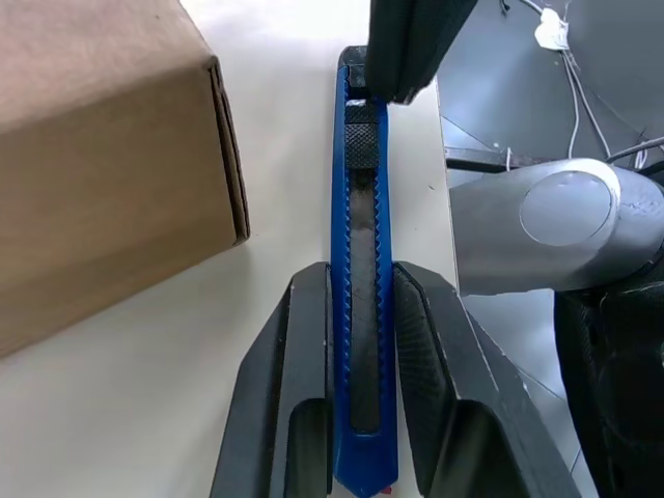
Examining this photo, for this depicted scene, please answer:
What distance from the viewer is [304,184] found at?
122mm

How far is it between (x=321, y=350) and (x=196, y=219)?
4.0 cm

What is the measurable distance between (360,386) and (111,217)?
60 millimetres

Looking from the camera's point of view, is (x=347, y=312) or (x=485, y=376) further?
(x=347, y=312)

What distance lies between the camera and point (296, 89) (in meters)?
0.136

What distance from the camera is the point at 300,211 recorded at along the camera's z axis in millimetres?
118

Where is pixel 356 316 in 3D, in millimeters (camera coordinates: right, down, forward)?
(6, 16, 94)

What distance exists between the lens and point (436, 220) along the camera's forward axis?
0.121 m

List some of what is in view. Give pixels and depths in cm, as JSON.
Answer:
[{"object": "box", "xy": [105, 157], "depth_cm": 6.1}, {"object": "blue cutter", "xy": [358, 209], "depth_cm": 10.5}]

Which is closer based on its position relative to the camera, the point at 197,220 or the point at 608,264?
the point at 197,220

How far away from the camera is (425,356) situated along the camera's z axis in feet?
0.223

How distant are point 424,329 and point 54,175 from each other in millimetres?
63

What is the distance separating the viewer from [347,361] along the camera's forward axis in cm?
9.0

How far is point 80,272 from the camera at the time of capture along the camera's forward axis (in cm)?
7.9

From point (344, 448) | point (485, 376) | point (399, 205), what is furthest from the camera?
point (399, 205)

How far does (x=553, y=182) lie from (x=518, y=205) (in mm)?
25

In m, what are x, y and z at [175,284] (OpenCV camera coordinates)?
(-0.040, 0.009, 0.104)

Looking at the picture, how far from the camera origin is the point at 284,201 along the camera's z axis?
0.119 meters
